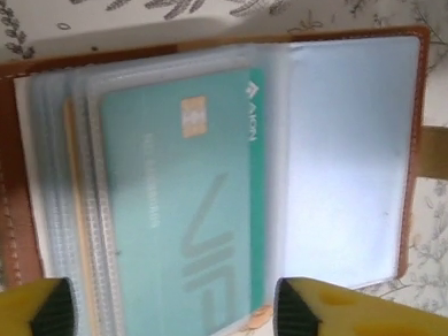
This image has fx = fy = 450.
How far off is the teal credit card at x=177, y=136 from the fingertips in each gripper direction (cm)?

Right 0.1 cm, up 1.8 cm, forward 4.1 cm.

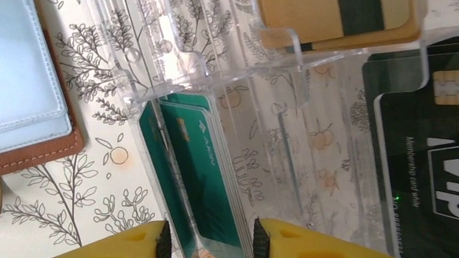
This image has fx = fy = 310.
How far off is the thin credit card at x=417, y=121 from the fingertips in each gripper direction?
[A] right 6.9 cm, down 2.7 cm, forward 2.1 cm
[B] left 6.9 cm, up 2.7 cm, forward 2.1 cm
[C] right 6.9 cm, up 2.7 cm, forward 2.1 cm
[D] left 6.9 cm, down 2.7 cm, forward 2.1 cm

[C] right 6.9 cm, up 2.7 cm, forward 2.1 cm

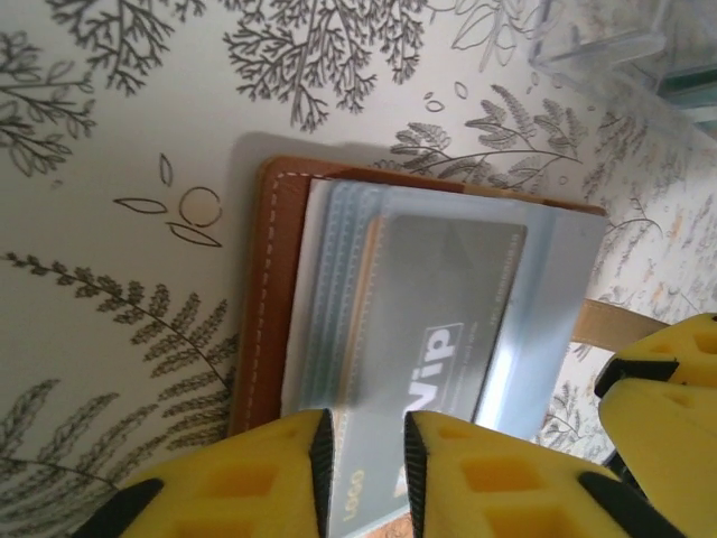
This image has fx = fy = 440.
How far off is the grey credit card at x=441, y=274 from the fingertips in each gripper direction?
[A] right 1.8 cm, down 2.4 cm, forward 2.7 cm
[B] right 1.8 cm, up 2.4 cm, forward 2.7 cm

[B] right 1.8 cm, up 2.4 cm, forward 2.7 cm

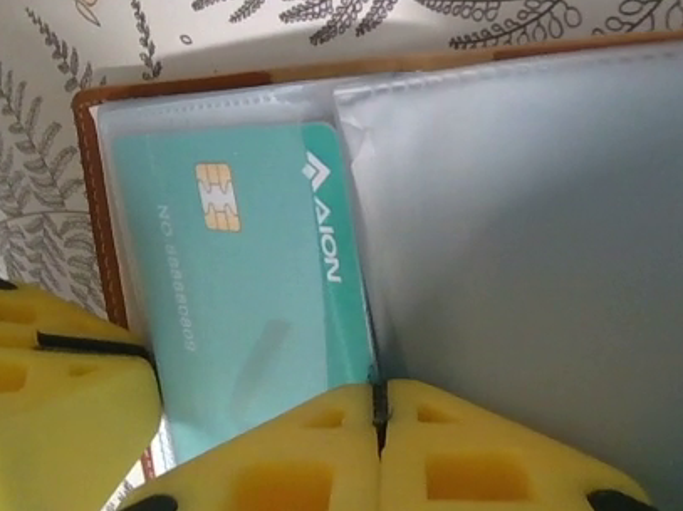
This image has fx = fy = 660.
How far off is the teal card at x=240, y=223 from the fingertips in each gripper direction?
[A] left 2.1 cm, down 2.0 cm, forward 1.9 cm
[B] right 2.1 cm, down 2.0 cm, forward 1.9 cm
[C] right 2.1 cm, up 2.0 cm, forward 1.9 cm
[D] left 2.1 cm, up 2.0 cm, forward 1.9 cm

[D] left 2.1 cm, up 2.0 cm, forward 1.9 cm

